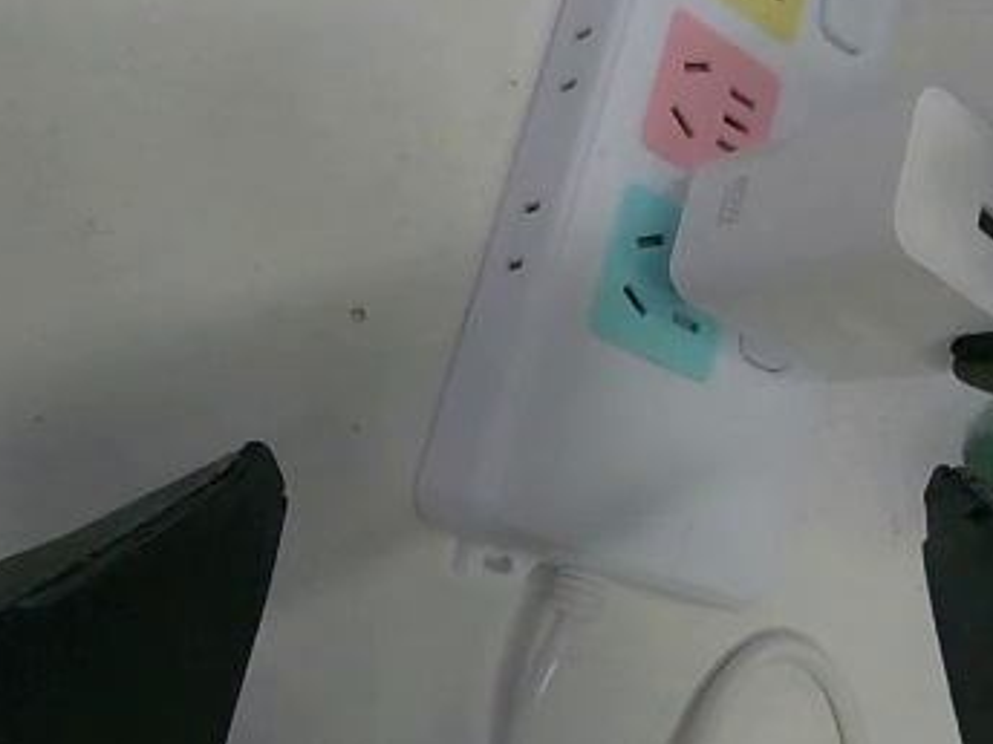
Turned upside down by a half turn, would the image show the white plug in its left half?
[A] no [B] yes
B
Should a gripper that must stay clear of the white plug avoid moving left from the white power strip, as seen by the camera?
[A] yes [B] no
B
